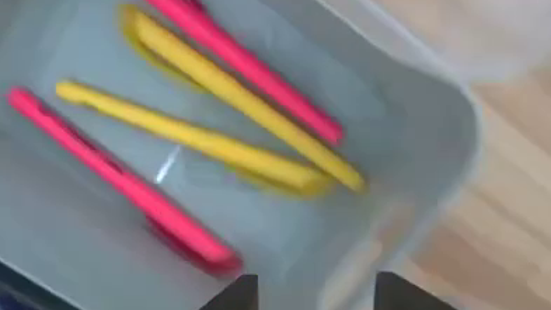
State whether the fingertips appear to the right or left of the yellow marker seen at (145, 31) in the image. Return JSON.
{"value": "right"}
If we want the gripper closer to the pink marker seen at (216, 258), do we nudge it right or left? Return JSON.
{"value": "left"}
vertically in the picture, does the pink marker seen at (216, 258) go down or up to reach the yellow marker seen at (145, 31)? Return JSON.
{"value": "up"}
